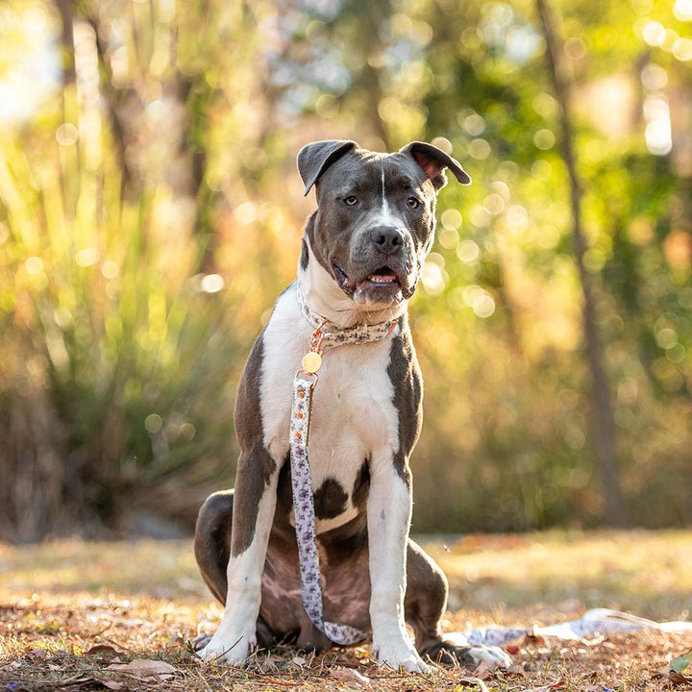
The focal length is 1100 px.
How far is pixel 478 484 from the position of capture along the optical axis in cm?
1142

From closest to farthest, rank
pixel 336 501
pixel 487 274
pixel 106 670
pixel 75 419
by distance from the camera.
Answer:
1. pixel 106 670
2. pixel 336 501
3. pixel 75 419
4. pixel 487 274

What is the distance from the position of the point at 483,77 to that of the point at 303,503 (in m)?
10.4

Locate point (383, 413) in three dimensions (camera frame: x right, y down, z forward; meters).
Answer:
(0.13, 0.23, 3.80)

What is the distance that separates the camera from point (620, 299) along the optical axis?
512 inches

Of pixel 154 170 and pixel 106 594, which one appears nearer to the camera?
pixel 106 594

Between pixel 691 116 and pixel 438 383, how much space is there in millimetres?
8360

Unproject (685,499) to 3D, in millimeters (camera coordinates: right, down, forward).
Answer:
(3630, 1638, 11727)

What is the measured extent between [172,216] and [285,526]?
702 cm

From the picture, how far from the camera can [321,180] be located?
4004 mm

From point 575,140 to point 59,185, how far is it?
252 inches

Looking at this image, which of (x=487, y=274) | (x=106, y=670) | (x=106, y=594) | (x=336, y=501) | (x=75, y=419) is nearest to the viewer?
(x=106, y=670)

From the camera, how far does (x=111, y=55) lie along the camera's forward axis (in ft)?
36.9

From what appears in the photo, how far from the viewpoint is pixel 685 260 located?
13.4 m

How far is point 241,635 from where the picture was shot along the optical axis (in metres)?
3.76

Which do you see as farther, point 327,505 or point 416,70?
point 416,70

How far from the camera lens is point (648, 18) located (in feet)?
43.4

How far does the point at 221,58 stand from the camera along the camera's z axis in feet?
36.9

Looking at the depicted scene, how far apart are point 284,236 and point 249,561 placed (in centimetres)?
804

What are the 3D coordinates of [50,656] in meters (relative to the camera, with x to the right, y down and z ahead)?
(-0.96, 1.01, 3.56)

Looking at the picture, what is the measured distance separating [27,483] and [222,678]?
686 centimetres

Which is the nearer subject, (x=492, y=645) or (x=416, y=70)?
(x=492, y=645)

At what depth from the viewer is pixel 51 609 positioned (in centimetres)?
476
